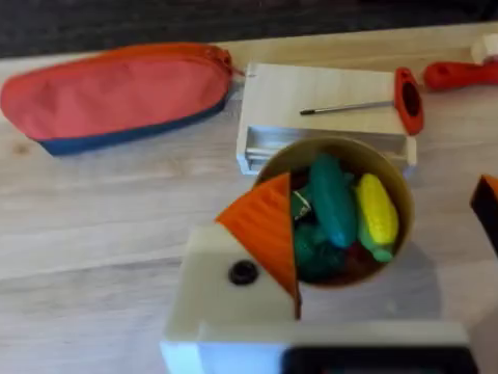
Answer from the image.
<question>Between the pale wooden block and the bucket, which is further from where the shot was taken? Return JSON.</question>
<answer>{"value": "pale wooden block"}</answer>
<question>The red zip pouch, length end to end? [millimeters] Return JSON.</question>
<answer>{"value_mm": 254}</answer>
<question>How wide must the gripper open to fit around the red zip pouch? [millimeters] Return JSON.</question>
<answer>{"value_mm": 103}</answer>
<question>the depth at the red zip pouch? [millimeters] Return JSON.</question>
<answer>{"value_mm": 430}</answer>
